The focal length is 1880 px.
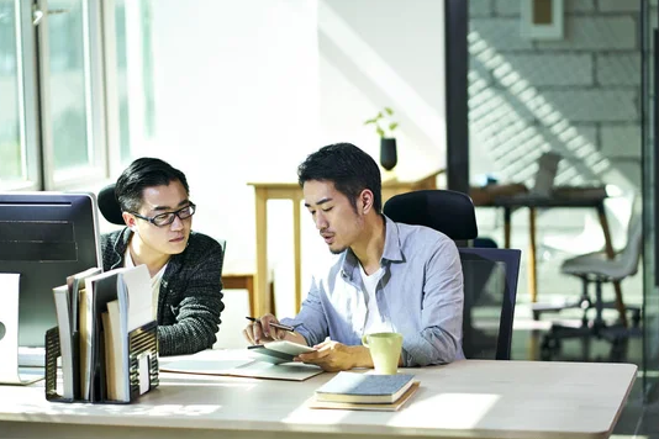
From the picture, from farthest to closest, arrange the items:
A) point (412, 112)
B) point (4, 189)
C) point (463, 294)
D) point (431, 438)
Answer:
point (412, 112), point (4, 189), point (463, 294), point (431, 438)

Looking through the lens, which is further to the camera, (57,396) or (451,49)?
(451,49)

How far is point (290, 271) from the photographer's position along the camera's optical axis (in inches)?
342

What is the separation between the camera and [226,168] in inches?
361

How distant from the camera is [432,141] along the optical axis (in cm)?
792

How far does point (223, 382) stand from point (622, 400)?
0.90 meters

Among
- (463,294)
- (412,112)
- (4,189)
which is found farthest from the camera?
(412,112)

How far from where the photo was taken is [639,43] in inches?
295

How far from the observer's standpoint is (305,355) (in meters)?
4.13

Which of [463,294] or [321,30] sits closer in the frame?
[463,294]

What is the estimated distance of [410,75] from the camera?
7882 millimetres

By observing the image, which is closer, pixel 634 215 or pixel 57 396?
pixel 57 396

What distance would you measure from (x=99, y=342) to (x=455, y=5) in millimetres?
3907

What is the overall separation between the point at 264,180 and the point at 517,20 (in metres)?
1.25

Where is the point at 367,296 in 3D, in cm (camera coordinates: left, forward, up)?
(-10, 476, -19)

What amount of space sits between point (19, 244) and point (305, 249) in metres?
4.45

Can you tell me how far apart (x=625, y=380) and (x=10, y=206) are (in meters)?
1.37

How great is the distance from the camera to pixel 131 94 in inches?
343

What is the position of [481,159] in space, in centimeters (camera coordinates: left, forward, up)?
(-61, 753, 24)

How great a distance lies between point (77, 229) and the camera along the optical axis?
404cm

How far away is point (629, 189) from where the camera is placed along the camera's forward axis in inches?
296

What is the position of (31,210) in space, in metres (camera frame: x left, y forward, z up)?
(0.64, 4.07, 0.02)

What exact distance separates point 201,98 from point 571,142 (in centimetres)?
222
